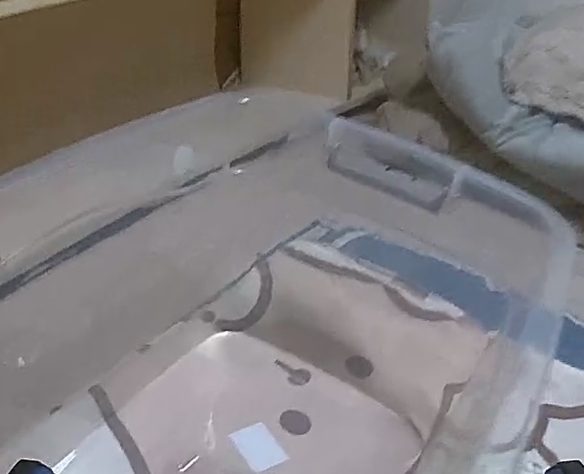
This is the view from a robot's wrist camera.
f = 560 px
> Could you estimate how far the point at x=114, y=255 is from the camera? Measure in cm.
roughly 35.7 centimeters
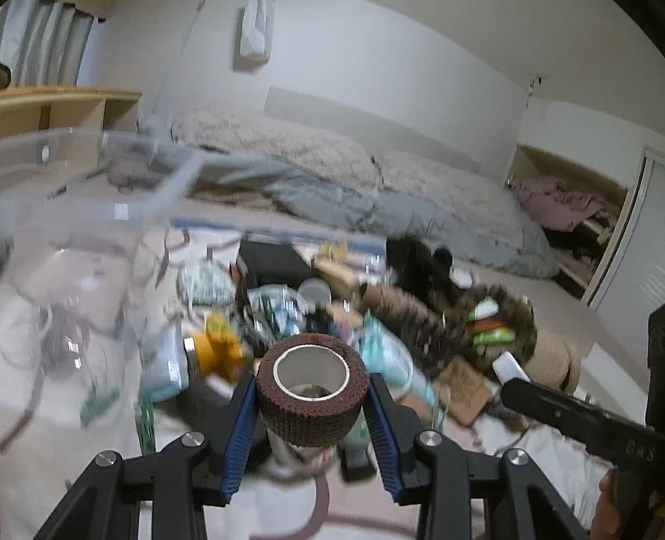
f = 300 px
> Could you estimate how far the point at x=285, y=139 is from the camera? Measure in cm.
roughly 88.5 centimeters
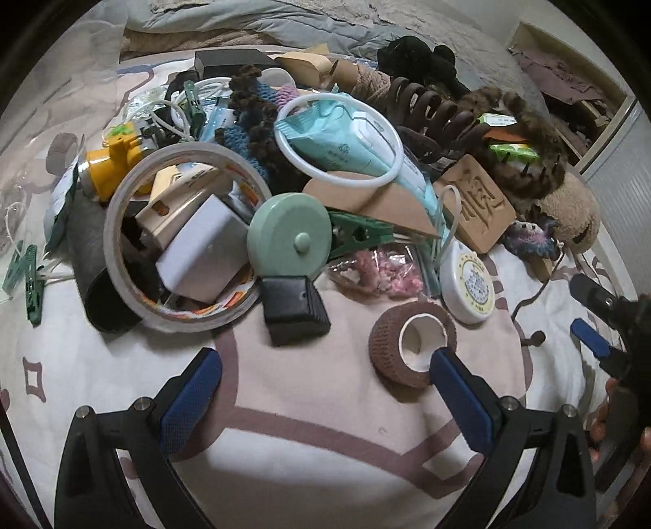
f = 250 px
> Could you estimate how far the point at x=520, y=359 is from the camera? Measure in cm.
roughly 13.8 centimeters
